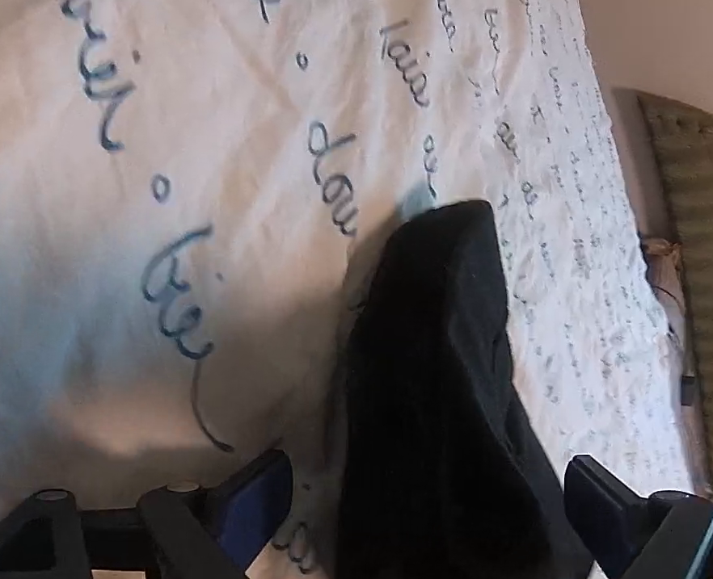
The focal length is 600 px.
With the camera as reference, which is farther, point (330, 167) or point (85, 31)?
point (330, 167)

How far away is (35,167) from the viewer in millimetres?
99

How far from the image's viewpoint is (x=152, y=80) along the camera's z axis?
4.85 inches

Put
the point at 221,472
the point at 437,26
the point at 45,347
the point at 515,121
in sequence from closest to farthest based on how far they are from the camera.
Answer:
the point at 45,347, the point at 221,472, the point at 437,26, the point at 515,121

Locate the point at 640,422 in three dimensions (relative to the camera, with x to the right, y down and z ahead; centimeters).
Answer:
(31.1, 14.6, 60.3)

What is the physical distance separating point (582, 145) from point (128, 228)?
47.3 cm

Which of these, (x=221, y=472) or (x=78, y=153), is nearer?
(x=78, y=153)

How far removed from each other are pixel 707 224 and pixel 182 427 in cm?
155.3

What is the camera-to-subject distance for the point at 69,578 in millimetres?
68

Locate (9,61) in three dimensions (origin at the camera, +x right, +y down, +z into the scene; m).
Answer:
(-0.066, -0.043, 0.094)

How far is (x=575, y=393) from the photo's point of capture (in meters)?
0.411

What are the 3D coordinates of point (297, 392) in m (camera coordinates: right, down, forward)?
(-0.016, 0.028, 0.163)

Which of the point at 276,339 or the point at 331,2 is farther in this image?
the point at 331,2

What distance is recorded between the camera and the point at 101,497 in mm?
110

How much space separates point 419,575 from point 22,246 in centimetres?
11.6

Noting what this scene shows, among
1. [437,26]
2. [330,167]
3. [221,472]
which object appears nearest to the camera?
[221,472]

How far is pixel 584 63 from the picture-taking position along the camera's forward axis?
1.869ft

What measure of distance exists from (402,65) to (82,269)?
15.4cm

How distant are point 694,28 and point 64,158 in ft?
4.853

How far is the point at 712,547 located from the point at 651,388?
66.8 cm

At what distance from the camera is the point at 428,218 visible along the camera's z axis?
205mm

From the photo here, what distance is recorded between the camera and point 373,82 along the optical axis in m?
0.200

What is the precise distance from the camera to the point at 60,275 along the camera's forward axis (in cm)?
10.4
